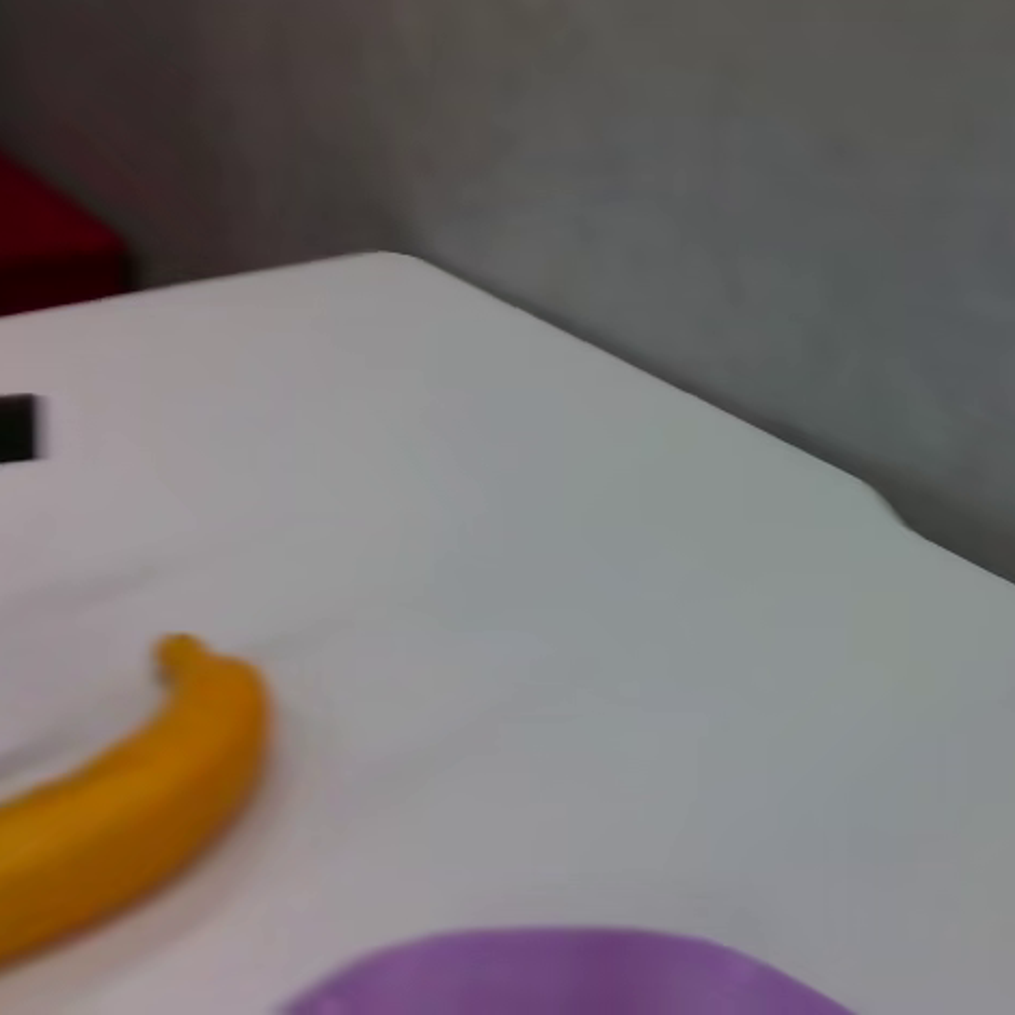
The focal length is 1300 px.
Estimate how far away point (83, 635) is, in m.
0.492
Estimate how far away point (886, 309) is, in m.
0.669
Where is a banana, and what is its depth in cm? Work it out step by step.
Location: (115, 808)
Edge pixels: (64, 773), (164, 884)
Span in pixels = sqrt((164 - 64)^2 + (884 - 773)^2) = 149 px
Actual span: about 4.4 cm
Distance from the camera = focal length * actual span / span in pixels = 1300 * 4.4 / 149 = 38.4 cm
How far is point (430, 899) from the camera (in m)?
0.403
